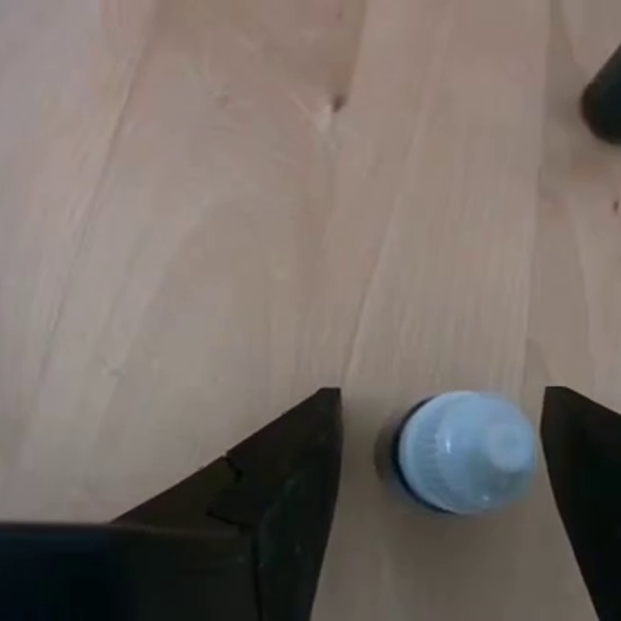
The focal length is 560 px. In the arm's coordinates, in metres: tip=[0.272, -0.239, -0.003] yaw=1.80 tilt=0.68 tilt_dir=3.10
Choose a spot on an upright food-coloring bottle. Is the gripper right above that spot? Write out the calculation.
Upright food-coloring bottle: at (459, 452)
Going straight down, the gripper lands at: (425, 413)
Error right in the picture ~ -0.006 m, ignoring height (the point only appears right of the landing spot because of the viewpoint)
Error up in the picture ~ -0.010 m
Picture right, in the arm's axes = (cos(yaw), sin(yaw)) = (cos(1.80), sin(1.80)) = (-0.227, 0.974)
Picture up, in the arm's axes = (-sin(yaw), cos(yaw)) = (-0.974, -0.227)
Move = error right * picture right + error up * picture up = -0.006 * (-0.227, 0.974) + (-0.010) * (-0.974, -0.227) = (0.011, -0.004) m
Target = tip + move = (0.272, -0.239) + (0.011, -0.004) = (0.283, -0.243) m
Length of the move = sqrt(0.011**2 + (-0.004)**2) = 0.012 m
Lined up (within 0.02 m)? 0.012 < 0.02, so yes
